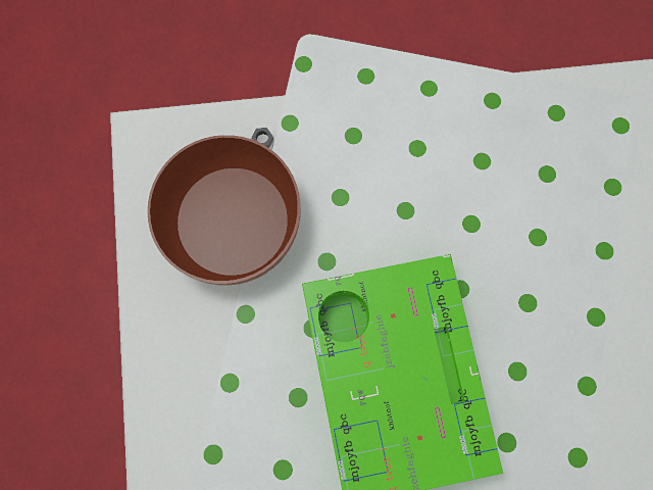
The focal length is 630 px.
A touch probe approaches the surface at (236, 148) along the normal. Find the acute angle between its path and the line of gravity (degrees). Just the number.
81
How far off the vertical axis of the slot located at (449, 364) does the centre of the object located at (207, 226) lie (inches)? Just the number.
6
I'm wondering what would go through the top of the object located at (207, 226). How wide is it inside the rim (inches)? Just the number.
4
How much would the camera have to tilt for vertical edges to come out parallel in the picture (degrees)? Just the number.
79
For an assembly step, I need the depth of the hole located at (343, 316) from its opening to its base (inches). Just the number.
1
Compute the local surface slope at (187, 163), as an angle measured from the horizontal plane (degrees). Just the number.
79
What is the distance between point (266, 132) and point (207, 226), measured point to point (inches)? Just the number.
3
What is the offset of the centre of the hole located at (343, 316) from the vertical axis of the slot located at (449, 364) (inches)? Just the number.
3
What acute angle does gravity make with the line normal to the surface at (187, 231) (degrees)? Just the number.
0
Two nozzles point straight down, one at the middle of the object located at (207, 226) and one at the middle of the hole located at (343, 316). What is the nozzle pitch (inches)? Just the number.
4
